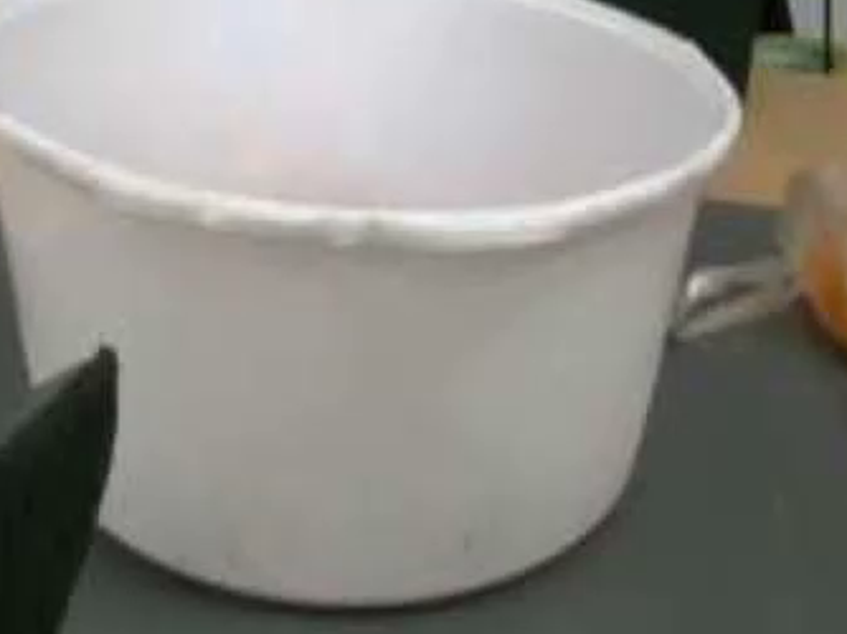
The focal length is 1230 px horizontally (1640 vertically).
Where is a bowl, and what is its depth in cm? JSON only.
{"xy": [348, 265], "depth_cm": 26.6}
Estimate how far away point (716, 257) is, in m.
0.54
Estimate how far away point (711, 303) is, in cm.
48.4
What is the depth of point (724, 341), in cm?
47.1
